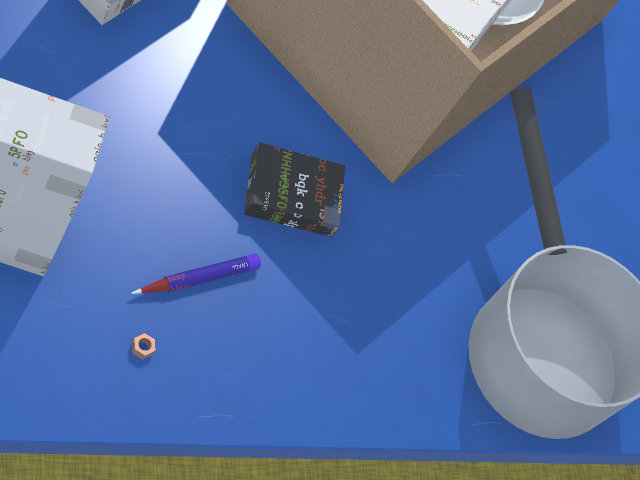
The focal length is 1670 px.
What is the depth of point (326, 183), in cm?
166.8
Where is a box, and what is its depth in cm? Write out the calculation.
Location: (295, 190)
Endpoints: (249, 177), (341, 201)
Size in pixels = √((341 − 249)² + (201 − 177)²) = 95 px
Real size ≈ 9.4 cm
Depth = focal length × real size ÷ size in pixels = 1670 × 9.4 ÷ 95 = 165.2 cm
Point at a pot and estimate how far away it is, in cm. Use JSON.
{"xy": [557, 321], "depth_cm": 171.7}
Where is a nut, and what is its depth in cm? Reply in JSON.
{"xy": [145, 340], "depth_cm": 154.6}
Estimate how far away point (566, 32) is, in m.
1.779
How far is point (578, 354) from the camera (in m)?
1.708
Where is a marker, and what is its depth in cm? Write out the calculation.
Location: (203, 274)
Endpoints: (132, 293), (260, 260)
Size in pixels = √((260 − 132)² + (293 − 260)²) = 132 px
Real size ≈ 13.2 cm
Depth = focal length × real size ÷ size in pixels = 1670 × 13.2 ÷ 132 = 167.0 cm
